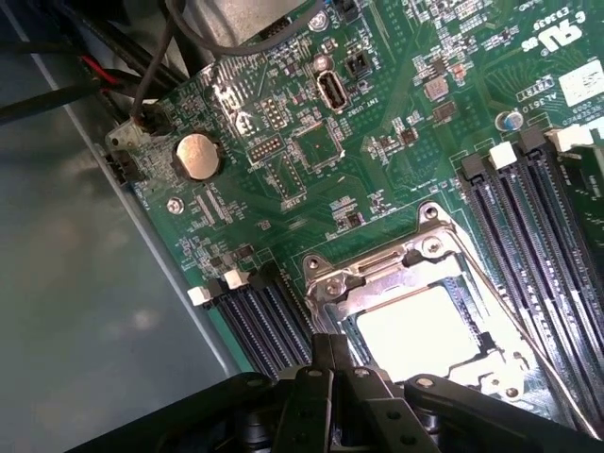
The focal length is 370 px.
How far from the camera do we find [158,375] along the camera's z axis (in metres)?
0.15

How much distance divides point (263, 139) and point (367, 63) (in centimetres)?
5.2

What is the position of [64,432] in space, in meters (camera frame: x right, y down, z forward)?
(-0.071, 0.060, 0.109)

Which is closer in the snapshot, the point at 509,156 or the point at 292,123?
the point at 509,156

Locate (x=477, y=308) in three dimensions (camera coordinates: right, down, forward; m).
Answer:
(0.076, 0.033, 0.160)

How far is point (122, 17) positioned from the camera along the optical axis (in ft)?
0.56

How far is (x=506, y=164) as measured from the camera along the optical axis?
0.13 m

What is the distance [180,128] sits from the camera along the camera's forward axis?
166mm

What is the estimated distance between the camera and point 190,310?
0.604ft

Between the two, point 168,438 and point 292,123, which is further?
point 292,123

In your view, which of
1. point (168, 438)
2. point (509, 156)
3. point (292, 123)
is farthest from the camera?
point (292, 123)

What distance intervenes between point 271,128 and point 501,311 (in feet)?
0.42

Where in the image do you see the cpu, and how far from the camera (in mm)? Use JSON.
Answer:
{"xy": [420, 331], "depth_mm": 163}

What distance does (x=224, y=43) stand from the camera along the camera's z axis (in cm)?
16.6

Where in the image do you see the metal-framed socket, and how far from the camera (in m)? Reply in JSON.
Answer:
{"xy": [327, 283], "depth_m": 0.167}

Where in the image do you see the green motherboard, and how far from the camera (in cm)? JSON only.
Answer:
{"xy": [377, 141], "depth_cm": 15.2}

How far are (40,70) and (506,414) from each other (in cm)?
21.1

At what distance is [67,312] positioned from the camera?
0.414 feet

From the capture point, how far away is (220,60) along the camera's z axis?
6.09 inches

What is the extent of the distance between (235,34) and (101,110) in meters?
0.08
